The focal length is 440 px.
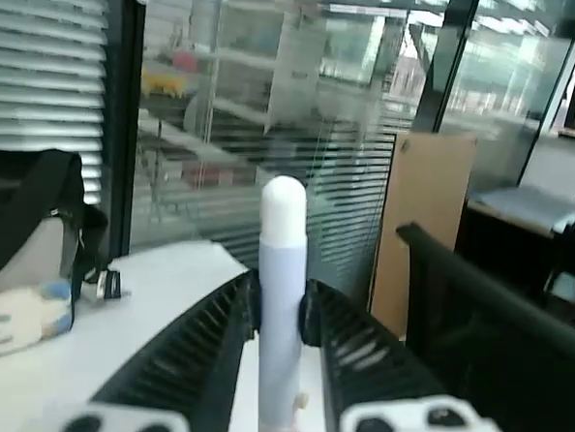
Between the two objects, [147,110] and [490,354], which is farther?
[147,110]

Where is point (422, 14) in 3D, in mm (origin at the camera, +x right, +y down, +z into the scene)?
(378, -565, 1219)

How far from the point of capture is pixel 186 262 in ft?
2.531

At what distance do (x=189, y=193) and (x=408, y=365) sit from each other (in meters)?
0.839

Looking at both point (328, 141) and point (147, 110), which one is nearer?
point (147, 110)

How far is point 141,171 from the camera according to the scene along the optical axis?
0.812 metres

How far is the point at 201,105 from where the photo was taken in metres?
0.842

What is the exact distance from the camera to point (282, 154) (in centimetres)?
103.4

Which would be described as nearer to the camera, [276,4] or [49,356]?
[49,356]

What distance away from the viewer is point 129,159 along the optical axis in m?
0.753

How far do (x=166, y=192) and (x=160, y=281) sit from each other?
22.0cm

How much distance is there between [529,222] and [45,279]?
5.386ft

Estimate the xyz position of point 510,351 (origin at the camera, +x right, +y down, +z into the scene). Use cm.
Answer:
(28.2, 17.1, 54.5)

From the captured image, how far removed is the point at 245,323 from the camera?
11.9 cm

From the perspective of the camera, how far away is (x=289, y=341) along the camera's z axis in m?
0.139

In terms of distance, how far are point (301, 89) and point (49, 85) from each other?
1.758ft

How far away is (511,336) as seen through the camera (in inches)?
21.12
